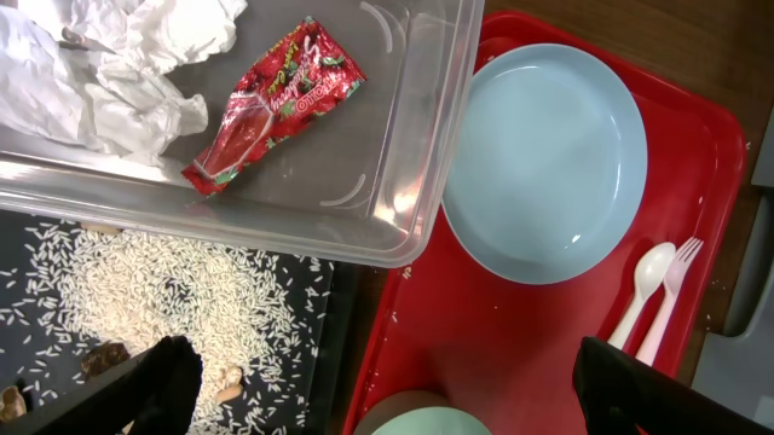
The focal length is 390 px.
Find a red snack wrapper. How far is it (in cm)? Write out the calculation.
Position in the image: (305, 76)
Edges: (187, 178), (339, 46)
Span in pixels = √((339 - 187)² + (178 - 46)²) = 201 px
True span ≈ 13.2 cm
Depth = focal length · true span / span in pixels = 390 · 13.2 / 201 = 25.6 cm
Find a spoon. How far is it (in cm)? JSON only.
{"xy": [651, 267], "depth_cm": 35.3}
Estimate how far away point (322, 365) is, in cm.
30.0
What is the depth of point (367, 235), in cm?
23.5
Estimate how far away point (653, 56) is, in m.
0.343
